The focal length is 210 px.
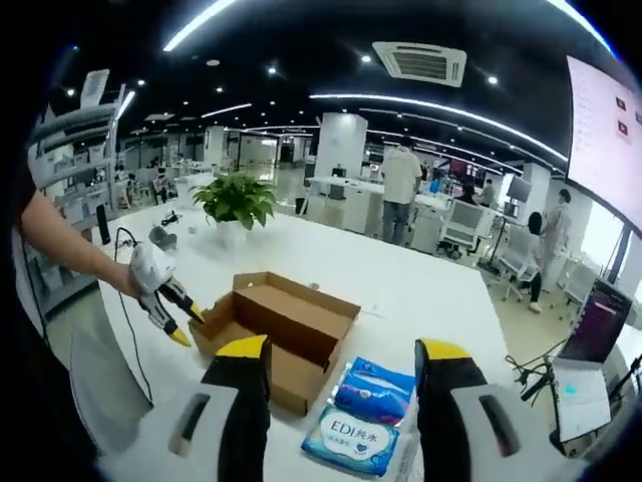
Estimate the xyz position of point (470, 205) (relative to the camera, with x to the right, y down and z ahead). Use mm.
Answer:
(1566, -468, 2096)

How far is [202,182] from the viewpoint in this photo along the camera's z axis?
1224 mm

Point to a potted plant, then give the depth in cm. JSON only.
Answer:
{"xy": [236, 201], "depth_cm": 76.1}

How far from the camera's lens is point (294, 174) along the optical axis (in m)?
5.666

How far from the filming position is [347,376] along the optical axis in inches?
13.35

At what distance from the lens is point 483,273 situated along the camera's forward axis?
9.114ft

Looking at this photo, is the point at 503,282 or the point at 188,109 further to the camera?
the point at 188,109

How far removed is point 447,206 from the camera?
3.153 meters

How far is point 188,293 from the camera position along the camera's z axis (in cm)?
53.0

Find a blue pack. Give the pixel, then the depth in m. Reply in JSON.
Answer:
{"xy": [374, 390], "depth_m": 0.313}

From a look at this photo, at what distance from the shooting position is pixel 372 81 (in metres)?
2.831

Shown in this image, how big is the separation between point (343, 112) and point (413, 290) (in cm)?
558.8

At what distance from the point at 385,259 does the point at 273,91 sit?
4.566 meters

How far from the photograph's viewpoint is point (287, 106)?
4637 mm

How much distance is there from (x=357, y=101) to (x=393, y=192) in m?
3.144

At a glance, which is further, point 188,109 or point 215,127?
point 215,127

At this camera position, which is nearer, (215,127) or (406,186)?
(406,186)

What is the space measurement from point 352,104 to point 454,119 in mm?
2528

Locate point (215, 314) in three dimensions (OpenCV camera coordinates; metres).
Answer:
(-0.282, 0.161, 0.414)
